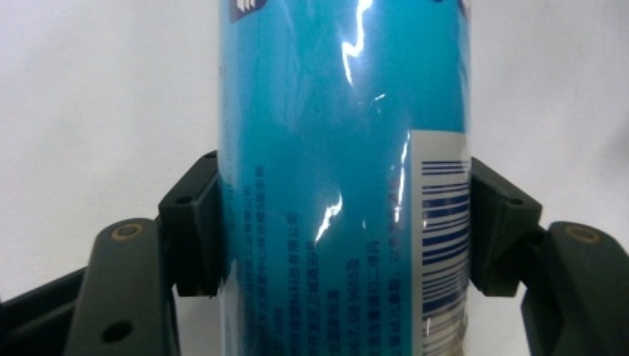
### Tell me the distance from the camera to the spot at (589, 89).
1: 13.5 centimetres
2: 24.9 centimetres
1

### the spot at (83, 104) further from lens than the can at pixel (341, 149)
1: No
2: Yes
2

### Which of the spot at (157, 135) and the spot at (352, 17) is the camera farther from?
1: the spot at (157, 135)
2: the spot at (352, 17)
1

### Say which is nearer to the lens: the spot at (74, 131) or the spot at (284, 252).
1: the spot at (284, 252)
2: the spot at (74, 131)
1

### Calculate the distance from the spot at (157, 135) to the can at pixel (341, 149).
1: 15.8 centimetres
2: 7.6 centimetres
3: 32.6 centimetres
4: 67.5 centimetres
2

